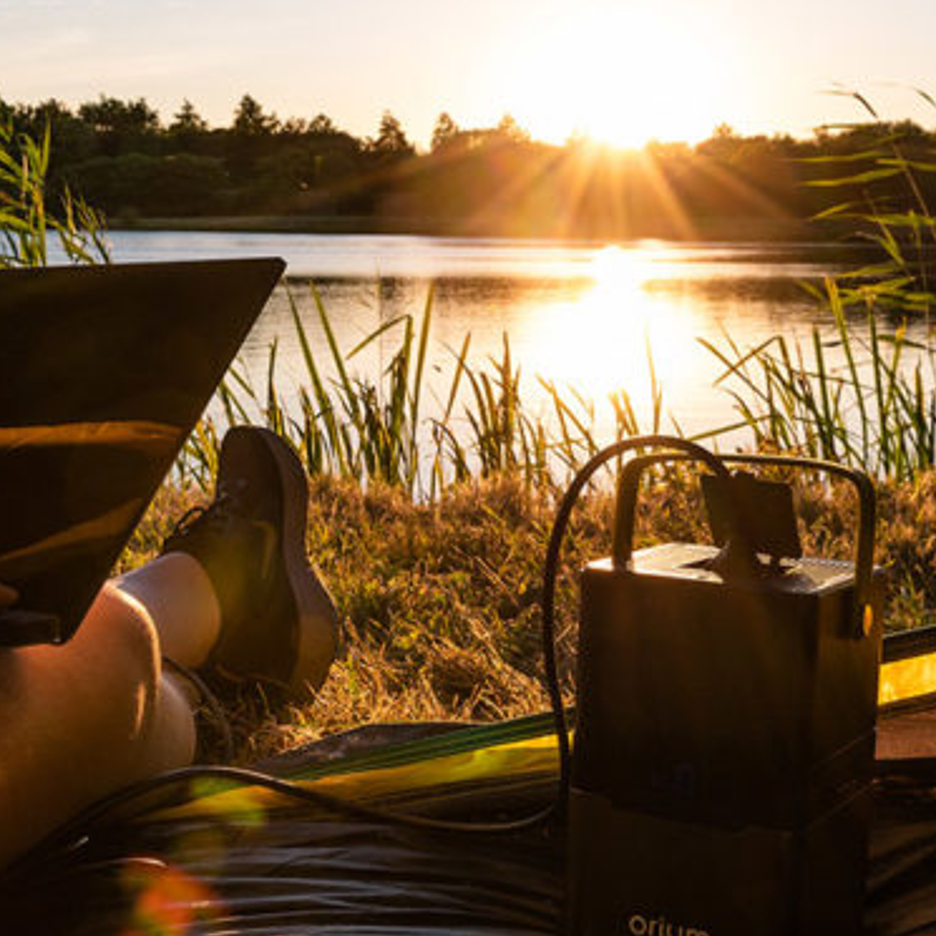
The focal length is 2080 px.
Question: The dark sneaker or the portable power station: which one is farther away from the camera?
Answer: The dark sneaker.

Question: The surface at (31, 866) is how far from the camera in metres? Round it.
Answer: Around 1.3 m.

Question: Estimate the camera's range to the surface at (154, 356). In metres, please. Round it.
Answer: Around 1.4 m.

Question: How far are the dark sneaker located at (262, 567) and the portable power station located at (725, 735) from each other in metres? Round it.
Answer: Around 0.7 m.

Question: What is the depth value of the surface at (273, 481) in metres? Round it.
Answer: Around 1.9 m.

